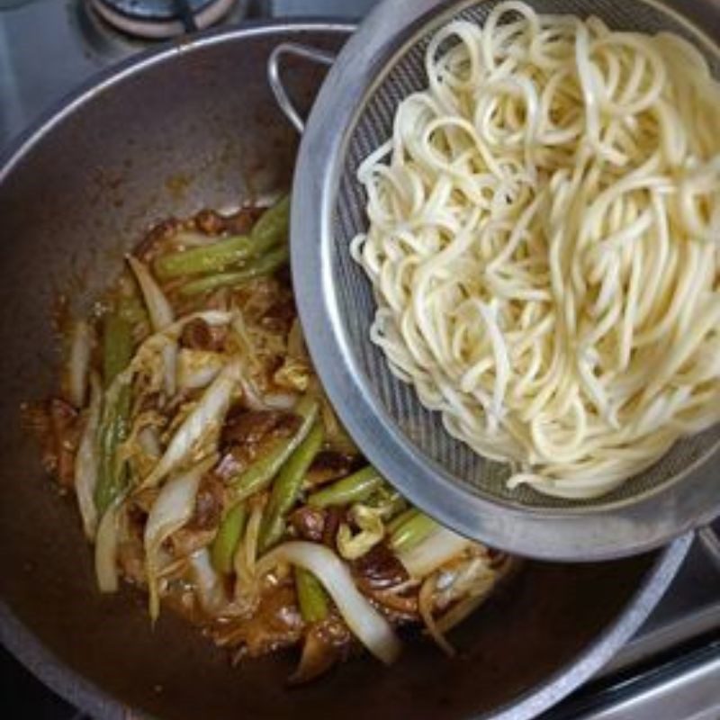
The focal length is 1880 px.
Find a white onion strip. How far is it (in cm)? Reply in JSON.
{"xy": [339, 593], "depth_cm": 77.2}
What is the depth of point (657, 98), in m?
0.670
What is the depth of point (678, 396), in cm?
67.3
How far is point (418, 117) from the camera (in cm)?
71.1
